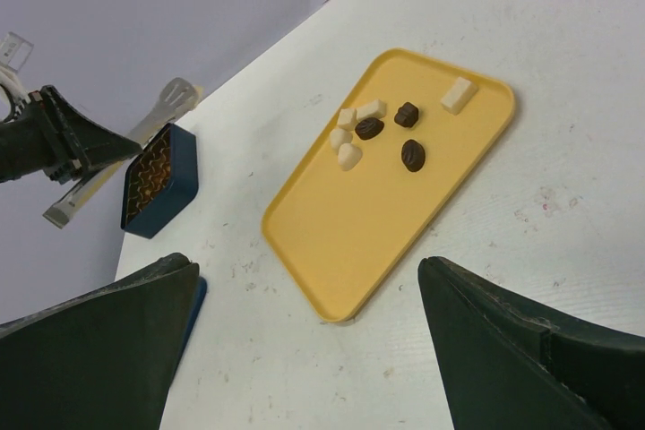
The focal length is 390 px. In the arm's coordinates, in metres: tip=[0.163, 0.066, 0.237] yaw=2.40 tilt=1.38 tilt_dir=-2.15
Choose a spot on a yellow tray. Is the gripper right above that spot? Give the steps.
Yellow tray: pixel (346, 219)
Where the gripper would land: (500, 333)
Offset right in the image: about -0.148 m
Offset up in the image: about 0.149 m
Image right, in the arm's axes = (cos(yaw), sin(yaw)) = (cos(2.40), sin(2.40)) = (-0.737, 0.675)
Image up, in the arm's axes = (-sin(yaw), cos(yaw)) = (-0.675, -0.737)
Move = offset right * image right + offset up * image up = -0.148 * (-0.737, 0.675) + 0.149 * (-0.675, -0.737) = (0.009, -0.210) m
Goal = tip + move = (0.163, 0.066) + (0.009, -0.210) = (0.172, -0.144) m
Distance to move = sqrt(0.009^2 + (-0.210)^2) = 0.210 m
Lined up (within 0.02 m)? 0.210 >= 0.02, so no
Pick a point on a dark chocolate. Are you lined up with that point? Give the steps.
Dark chocolate: pixel (412, 151)
Where the gripper would land: (500, 333)
Offset right in the image: about -0.048 m
Offset up in the image: about 0.192 m
Image right, in the arm's axes = (cos(yaw), sin(yaw)) = (cos(2.40), sin(2.40)) = (-0.737, 0.675)
Image up, in the arm's axes = (-sin(yaw), cos(yaw)) = (-0.675, -0.737)
Move = offset right * image right + offset up * image up = -0.048 * (-0.737, 0.675) + 0.192 * (-0.675, -0.737) = (-0.094, -0.174) m
Goal = tip + move = (0.163, 0.066) + (-0.094, -0.174) = (0.069, -0.108) m
Distance to move = sqrt((-0.094)^2 + (-0.174)^2) = 0.198 m
Lined up (within 0.02 m)? 0.198 >= 0.02, so no
